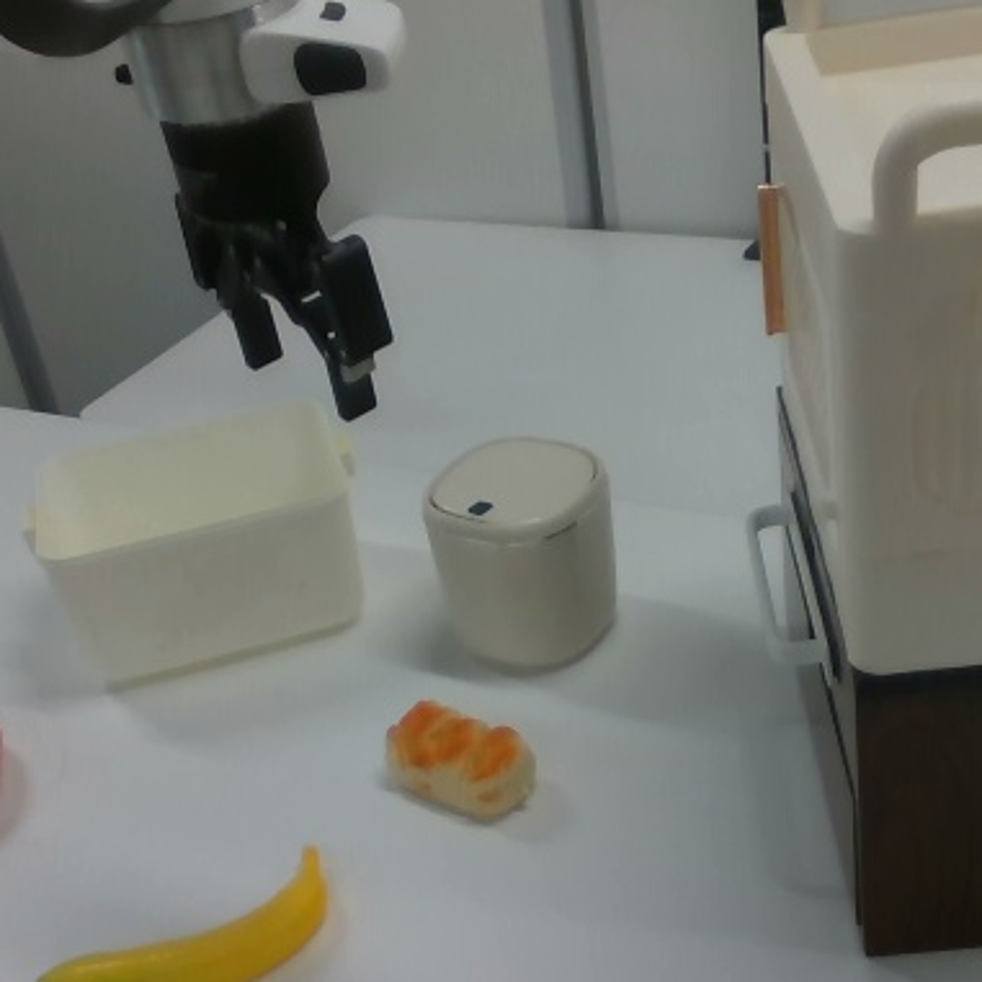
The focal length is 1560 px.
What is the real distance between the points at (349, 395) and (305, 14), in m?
0.192
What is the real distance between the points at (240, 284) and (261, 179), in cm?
10.1
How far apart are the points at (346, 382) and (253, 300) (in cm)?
9.8
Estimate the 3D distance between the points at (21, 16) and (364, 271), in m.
0.205
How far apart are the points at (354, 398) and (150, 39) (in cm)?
20.2
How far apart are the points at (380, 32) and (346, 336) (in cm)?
14.5
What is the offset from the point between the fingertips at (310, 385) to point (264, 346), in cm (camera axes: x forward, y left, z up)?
2.2, 3.0, 2.5
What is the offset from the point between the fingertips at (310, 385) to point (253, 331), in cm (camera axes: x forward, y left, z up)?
1.3, 3.4, 3.2
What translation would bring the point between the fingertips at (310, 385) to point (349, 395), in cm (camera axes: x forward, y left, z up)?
-4.5, -2.7, -1.1
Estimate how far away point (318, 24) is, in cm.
72.0
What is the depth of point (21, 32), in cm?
63.0
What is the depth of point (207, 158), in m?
0.749
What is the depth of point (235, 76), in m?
0.719
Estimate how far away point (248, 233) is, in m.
0.804
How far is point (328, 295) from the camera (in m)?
0.770
